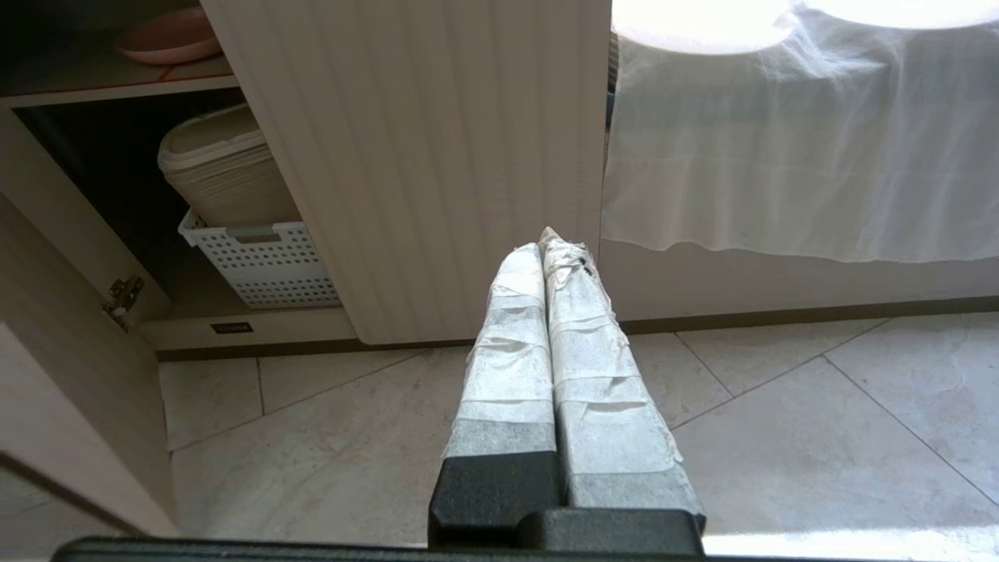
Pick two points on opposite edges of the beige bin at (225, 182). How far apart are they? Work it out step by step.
Actual size: about 17.9 cm
Edge pixels: (195, 118), (246, 225)
Size in the image = sqrt((246 - 195)^2 + (225 - 118)^2) = 119 px
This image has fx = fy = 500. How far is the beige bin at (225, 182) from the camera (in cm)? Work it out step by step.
Depth = focal length * actual size / size in the image = 500 * 17.9 / 119 = 75.2 cm
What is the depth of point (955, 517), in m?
0.65
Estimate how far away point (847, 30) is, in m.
0.59
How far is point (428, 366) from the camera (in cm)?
89.5
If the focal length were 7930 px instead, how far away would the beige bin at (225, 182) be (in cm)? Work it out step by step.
Depth = focal length * actual size / size in the image = 7930 * 17.9 / 119 = 1192.8 cm
